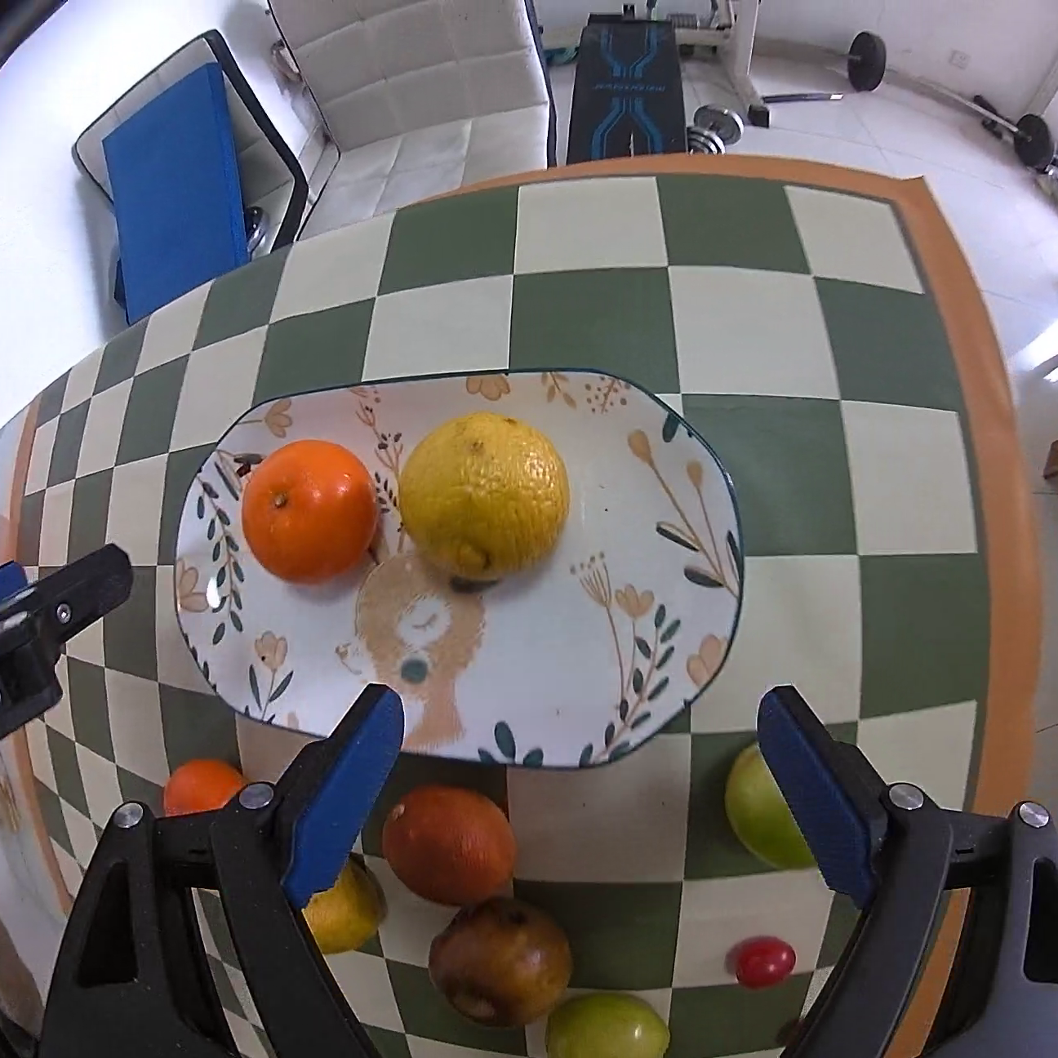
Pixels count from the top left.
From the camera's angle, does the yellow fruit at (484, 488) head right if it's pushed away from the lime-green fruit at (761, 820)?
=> no
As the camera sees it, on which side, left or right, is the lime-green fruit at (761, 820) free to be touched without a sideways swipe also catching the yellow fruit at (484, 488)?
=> right
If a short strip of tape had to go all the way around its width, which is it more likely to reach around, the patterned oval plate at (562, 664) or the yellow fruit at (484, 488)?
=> the yellow fruit
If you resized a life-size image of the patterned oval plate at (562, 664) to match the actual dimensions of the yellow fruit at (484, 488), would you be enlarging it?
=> no
